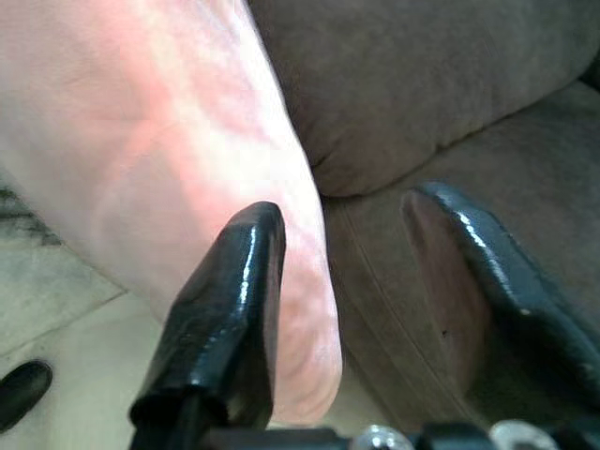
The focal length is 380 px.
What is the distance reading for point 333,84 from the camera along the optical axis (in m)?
0.322

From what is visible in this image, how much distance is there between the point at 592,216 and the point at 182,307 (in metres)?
0.486

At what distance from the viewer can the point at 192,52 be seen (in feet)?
0.506

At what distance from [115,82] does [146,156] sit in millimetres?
30

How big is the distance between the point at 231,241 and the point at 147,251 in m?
0.098

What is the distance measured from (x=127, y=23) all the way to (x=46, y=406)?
731 millimetres

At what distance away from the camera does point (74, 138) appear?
147 millimetres

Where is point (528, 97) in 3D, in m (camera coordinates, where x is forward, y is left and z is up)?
(0.491, -0.302, 0.162)

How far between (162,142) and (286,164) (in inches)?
2.45

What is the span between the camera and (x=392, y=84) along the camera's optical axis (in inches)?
13.33

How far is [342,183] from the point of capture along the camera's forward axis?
36.4cm

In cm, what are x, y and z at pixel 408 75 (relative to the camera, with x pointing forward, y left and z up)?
(34.5, -10.0, 13.4)

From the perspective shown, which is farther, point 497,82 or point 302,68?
point 497,82

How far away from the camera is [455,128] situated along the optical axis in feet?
1.330

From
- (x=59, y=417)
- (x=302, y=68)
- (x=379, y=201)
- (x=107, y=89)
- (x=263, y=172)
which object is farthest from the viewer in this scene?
(x=59, y=417)

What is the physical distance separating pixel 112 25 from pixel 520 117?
507 mm

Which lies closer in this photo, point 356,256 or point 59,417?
point 356,256

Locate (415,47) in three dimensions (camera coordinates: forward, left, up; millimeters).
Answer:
(348, -108, 161)

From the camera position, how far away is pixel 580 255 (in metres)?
0.384

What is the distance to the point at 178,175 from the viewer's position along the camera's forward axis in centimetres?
14.7

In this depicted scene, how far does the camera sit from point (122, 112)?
0.146 m

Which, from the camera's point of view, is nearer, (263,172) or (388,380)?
(263,172)

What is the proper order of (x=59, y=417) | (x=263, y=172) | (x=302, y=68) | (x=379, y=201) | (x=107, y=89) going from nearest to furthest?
(x=107, y=89) → (x=263, y=172) → (x=302, y=68) → (x=379, y=201) → (x=59, y=417)
